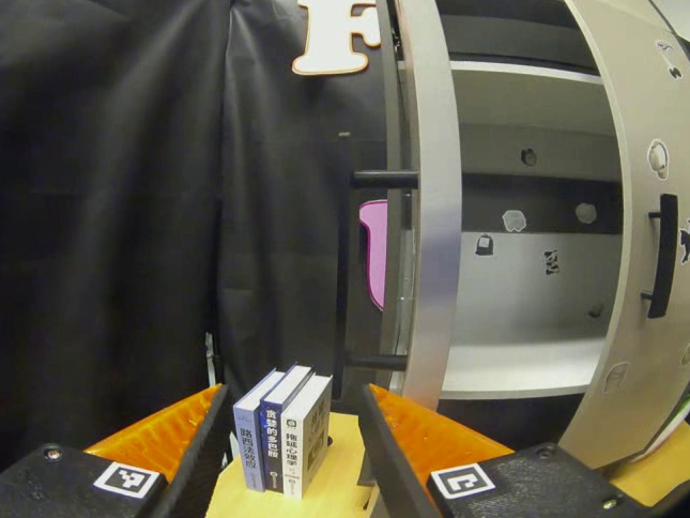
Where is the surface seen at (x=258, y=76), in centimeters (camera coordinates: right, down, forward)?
(-19.8, -50.3, 70.2)

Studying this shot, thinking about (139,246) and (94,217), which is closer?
(94,217)

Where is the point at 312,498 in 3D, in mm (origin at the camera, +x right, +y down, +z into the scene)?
(-41, 544, 524)

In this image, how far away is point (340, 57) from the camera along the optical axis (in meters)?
0.655

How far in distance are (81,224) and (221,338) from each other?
1.648ft

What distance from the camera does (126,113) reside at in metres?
0.456

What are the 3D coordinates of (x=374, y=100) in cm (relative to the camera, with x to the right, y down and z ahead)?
(7.6, -39.3, 67.8)

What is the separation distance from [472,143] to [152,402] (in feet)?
2.792

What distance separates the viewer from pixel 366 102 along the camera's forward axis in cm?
68.2

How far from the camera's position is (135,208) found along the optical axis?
516 millimetres

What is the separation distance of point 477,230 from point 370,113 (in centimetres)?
36.2

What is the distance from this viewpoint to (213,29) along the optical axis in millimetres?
632

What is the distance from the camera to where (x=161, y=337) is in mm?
596

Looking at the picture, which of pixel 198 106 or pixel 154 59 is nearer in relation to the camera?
pixel 154 59

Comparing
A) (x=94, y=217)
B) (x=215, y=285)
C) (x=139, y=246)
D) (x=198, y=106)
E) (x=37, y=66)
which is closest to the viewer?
(x=37, y=66)

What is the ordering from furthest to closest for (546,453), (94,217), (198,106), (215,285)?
(215,285) → (198,106) → (94,217) → (546,453)

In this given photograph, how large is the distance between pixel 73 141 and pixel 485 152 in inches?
27.75

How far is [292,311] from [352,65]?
0.669 metres

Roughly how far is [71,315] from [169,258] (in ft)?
0.843

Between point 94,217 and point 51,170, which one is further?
point 94,217

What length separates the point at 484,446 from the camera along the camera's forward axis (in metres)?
0.094

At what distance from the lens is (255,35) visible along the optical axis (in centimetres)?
68.4

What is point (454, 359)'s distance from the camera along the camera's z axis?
1.633ft
